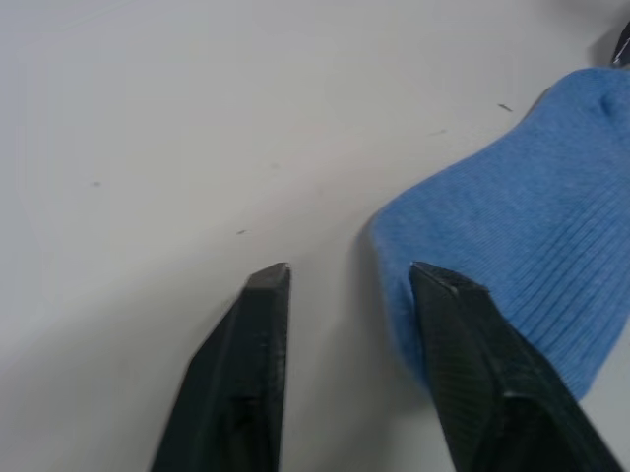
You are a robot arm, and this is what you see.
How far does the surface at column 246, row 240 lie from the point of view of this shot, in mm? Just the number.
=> 114
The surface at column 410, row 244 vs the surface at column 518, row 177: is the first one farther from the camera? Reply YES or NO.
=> NO
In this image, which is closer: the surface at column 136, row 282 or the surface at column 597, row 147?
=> surface at column 136, row 282
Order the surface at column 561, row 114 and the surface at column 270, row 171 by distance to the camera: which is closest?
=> surface at column 270, row 171
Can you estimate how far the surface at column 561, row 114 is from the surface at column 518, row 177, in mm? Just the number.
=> 51
